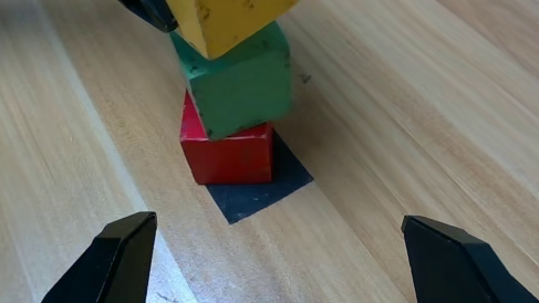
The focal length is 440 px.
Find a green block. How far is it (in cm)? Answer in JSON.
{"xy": [240, 91], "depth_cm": 17.7}
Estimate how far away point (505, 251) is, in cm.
18.8
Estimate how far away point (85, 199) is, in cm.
23.2
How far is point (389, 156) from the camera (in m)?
0.220
